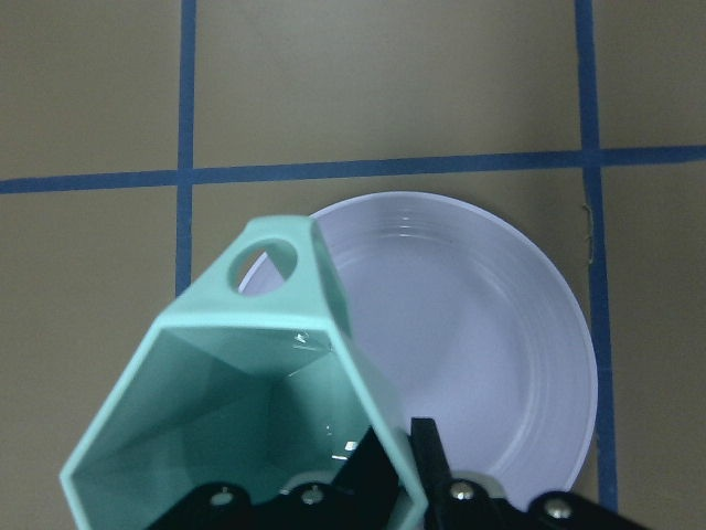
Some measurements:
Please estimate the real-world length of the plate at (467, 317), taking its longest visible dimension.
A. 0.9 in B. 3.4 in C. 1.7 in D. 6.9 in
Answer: D
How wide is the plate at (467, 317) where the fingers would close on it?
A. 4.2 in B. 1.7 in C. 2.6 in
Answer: A
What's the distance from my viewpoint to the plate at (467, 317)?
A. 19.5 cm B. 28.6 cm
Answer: B
